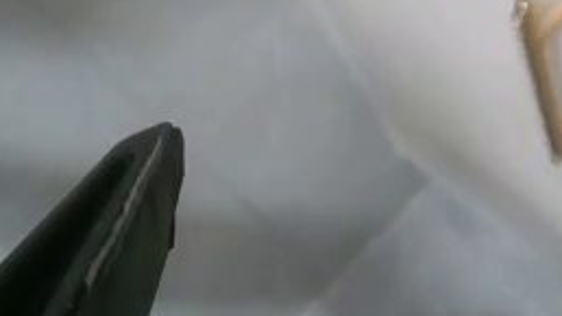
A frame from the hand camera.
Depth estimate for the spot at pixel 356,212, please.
Somewhere near 103.4 cm.
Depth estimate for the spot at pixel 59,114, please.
Somewhere near 71.0 cm.
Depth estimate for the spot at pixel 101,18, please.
Somewhere near 66.5 cm.
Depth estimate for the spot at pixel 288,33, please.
Somewhere near 79.2 cm.
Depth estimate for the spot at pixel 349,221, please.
Somewhere near 103.4 cm.
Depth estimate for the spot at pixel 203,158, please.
Somewhere near 83.2 cm.
